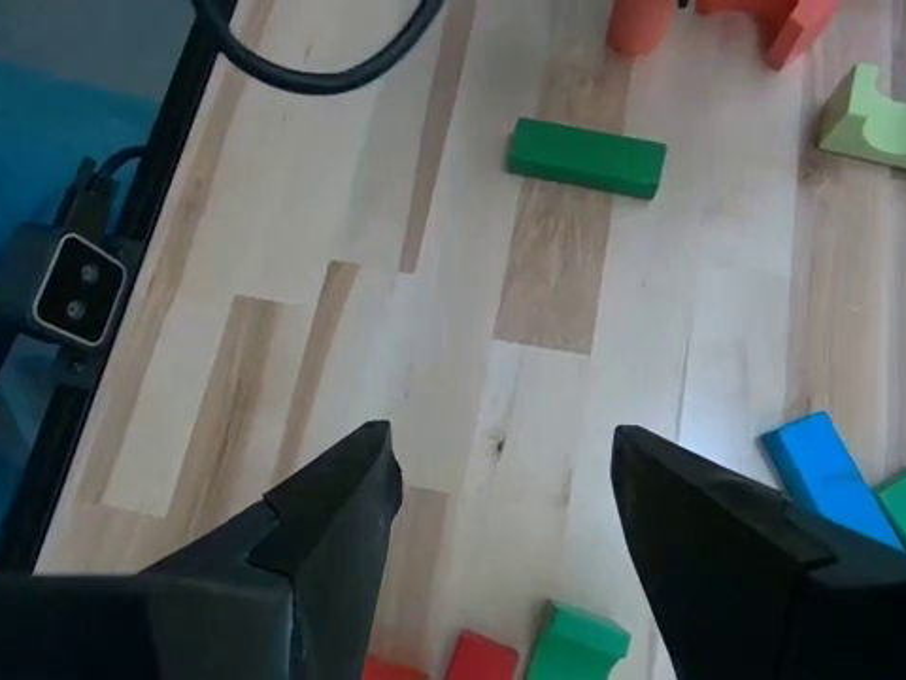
camera depth of the orange cylinder near (x=631, y=40): 31.7 cm
the green bar near (x=593, y=159) physical width: 2.8 cm
length (the green bar near (x=593, y=159)): 7.5 cm
